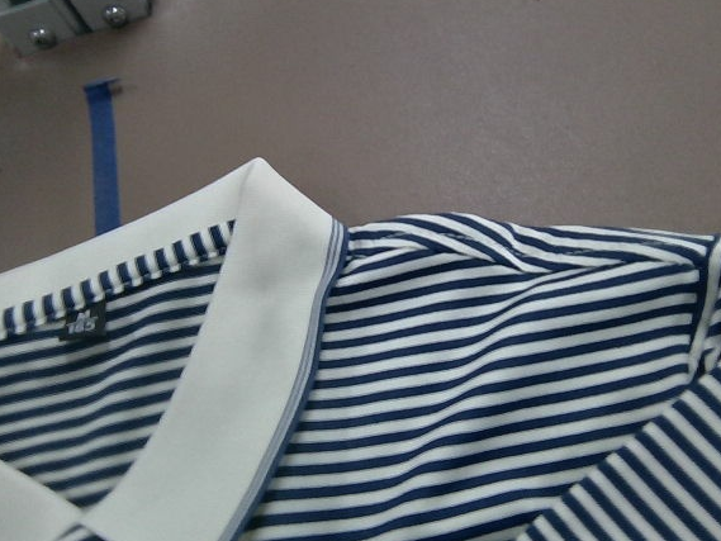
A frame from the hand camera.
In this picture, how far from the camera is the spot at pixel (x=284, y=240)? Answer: 7.6 inches
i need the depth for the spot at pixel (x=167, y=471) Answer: 6.7 inches
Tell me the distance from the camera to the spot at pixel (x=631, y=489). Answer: 5.9 inches
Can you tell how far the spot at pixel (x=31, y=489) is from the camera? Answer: 6.9 inches
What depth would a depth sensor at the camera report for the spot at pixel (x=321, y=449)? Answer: 6.8 inches
